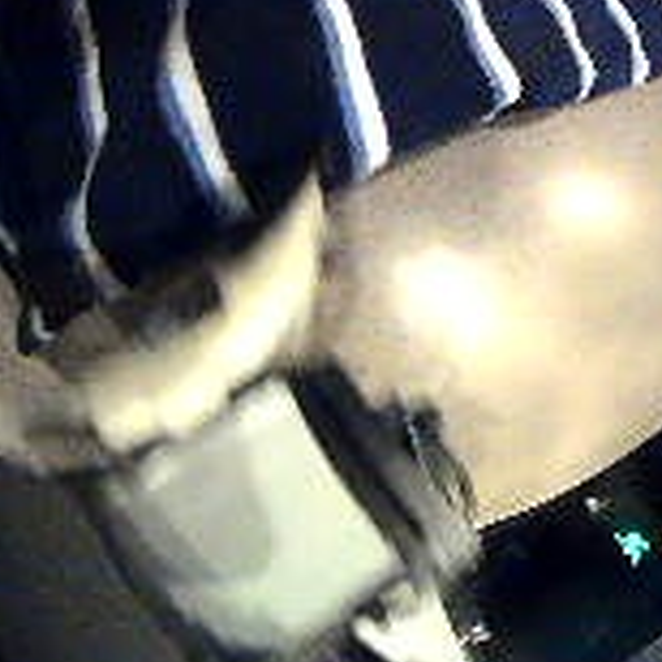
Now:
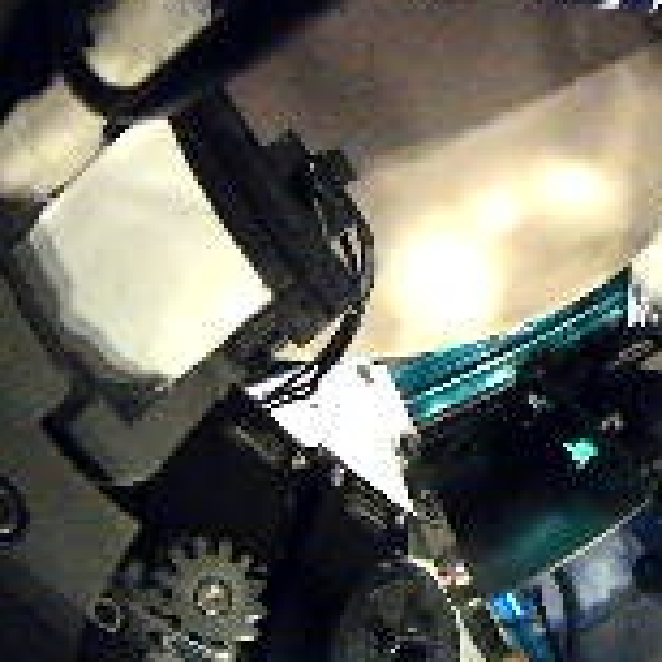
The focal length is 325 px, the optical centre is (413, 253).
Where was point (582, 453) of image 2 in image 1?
[634, 547]
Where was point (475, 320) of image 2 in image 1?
[566, 478]
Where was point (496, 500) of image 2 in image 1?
[539, 605]
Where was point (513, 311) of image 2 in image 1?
[611, 455]
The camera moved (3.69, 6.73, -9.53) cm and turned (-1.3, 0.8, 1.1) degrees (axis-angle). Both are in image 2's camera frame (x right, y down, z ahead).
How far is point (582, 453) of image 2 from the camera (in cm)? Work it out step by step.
Match in image 1: (634, 547)
Lens distortion: too large to triangulate
Depth by eye: about 32.0 cm
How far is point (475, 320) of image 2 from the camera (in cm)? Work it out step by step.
Match in image 1: (566, 478)
Lens distortion: too large to triangulate
Depth by eye: about 24.3 cm
